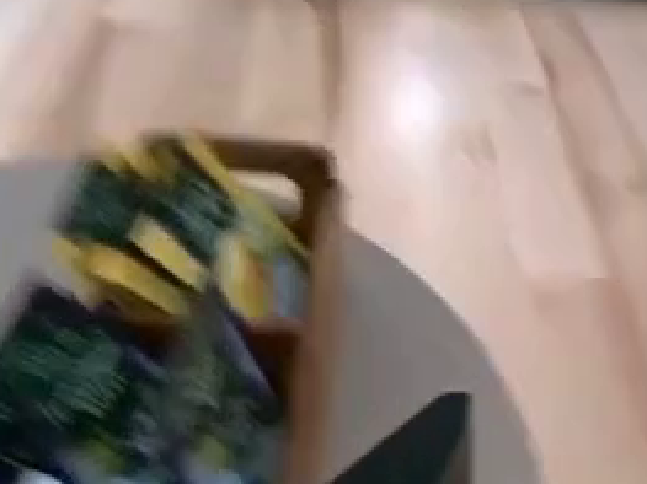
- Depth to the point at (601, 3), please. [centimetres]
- 61.0 centimetres
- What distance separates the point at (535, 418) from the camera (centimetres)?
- 28.8 centimetres
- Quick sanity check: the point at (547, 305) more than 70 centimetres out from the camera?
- nope
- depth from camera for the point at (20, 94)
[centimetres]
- 46.5 centimetres
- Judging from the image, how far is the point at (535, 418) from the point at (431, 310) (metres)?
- 0.069 metres
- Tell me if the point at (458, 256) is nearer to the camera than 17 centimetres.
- nope
